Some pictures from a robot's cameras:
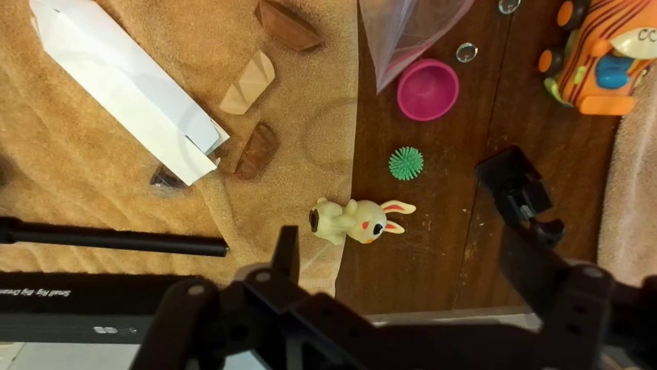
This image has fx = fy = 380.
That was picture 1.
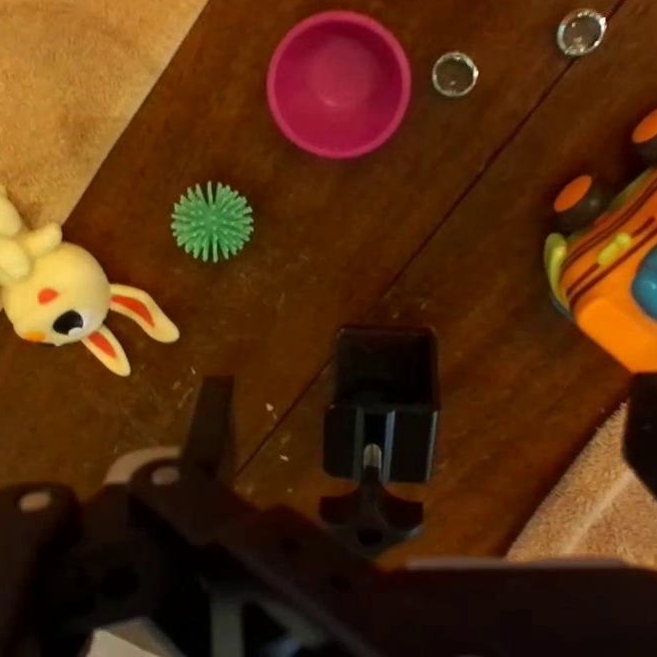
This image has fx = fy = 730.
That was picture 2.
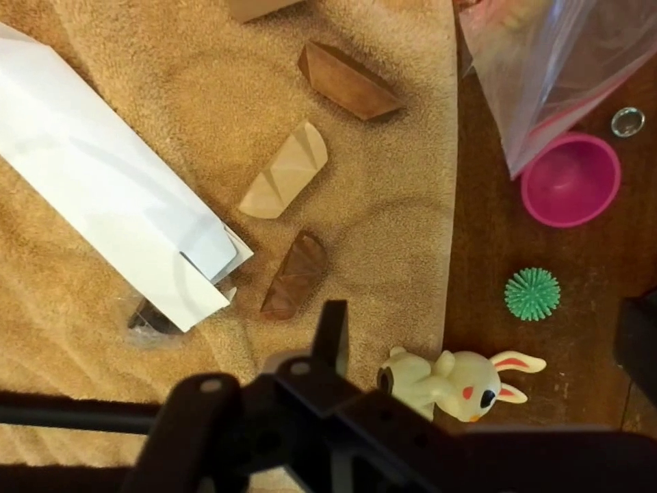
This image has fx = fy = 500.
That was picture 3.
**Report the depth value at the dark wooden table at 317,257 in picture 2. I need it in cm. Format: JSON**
{"answer_cm": 39}

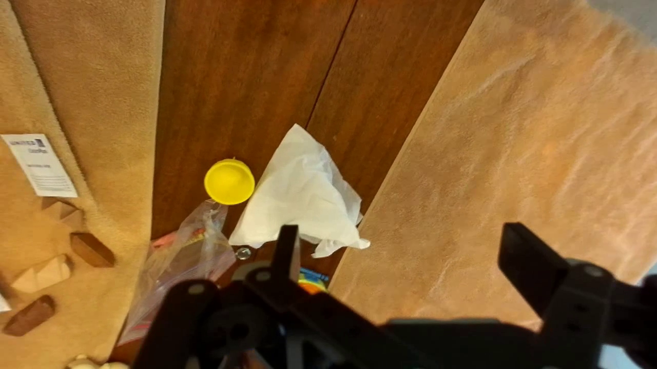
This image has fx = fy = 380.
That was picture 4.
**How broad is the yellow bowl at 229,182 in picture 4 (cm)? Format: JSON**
{"answer_cm": 6}

